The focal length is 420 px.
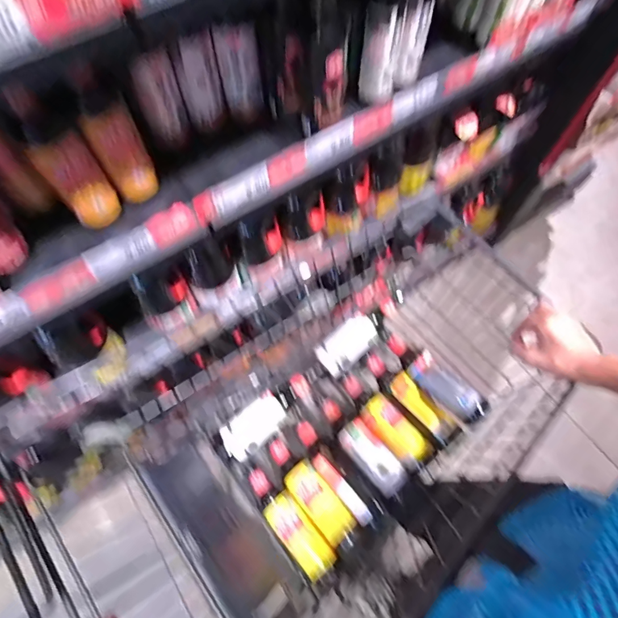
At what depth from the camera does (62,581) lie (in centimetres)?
42.3

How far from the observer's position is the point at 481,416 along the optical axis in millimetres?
815

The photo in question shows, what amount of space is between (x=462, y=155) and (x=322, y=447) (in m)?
0.745

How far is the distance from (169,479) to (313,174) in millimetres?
528

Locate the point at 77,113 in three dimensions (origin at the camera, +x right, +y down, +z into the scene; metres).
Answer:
(-0.264, -0.222, 0.481)

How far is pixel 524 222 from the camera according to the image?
1.485 metres

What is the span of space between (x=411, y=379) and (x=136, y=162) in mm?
614

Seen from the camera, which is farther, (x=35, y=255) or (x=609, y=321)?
(x=609, y=321)

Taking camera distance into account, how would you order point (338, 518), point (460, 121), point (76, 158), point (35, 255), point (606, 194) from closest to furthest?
1. point (76, 158)
2. point (35, 255)
3. point (338, 518)
4. point (460, 121)
5. point (606, 194)

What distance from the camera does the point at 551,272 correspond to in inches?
58.84

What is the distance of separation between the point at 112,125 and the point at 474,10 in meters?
0.640

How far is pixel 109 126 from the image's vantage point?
19.77 inches

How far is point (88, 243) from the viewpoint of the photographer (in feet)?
1.993

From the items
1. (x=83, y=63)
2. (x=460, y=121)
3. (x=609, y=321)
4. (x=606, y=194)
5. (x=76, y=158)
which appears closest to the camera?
(x=83, y=63)

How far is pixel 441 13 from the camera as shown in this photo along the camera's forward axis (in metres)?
0.761

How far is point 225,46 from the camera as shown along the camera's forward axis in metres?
0.570

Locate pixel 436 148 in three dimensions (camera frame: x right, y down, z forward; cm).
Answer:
(29.3, -36.8, 96.9)

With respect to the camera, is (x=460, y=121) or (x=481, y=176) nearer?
(x=460, y=121)

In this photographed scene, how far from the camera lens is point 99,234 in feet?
2.015

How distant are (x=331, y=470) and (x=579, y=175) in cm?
141.7

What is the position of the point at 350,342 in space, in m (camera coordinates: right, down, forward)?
(0.085, 0.070, 0.871)

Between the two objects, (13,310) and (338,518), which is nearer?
(13,310)

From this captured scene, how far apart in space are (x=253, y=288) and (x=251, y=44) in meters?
0.445
